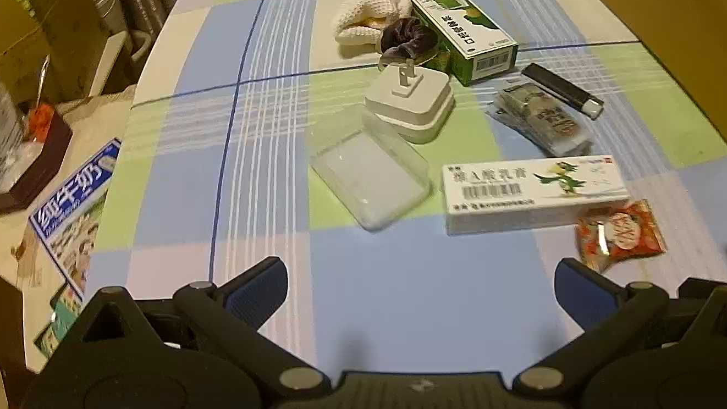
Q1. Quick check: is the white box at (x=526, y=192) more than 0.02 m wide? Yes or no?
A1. yes

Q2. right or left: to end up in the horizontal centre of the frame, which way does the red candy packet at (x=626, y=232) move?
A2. left

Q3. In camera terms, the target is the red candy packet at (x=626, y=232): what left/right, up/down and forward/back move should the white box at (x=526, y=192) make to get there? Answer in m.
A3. 0.069 m to the right, 0.027 m down and 0.010 m back

